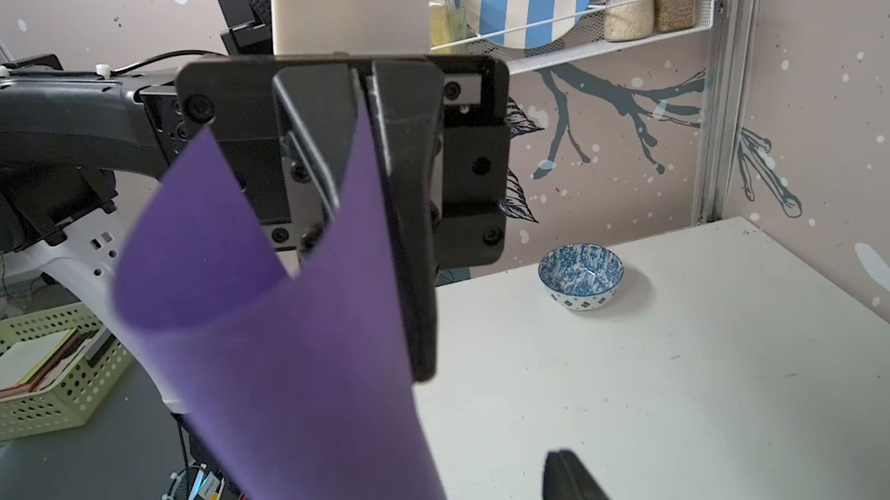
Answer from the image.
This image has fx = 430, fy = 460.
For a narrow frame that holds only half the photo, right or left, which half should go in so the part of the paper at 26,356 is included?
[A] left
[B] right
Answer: A
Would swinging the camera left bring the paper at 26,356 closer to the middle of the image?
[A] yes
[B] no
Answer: A
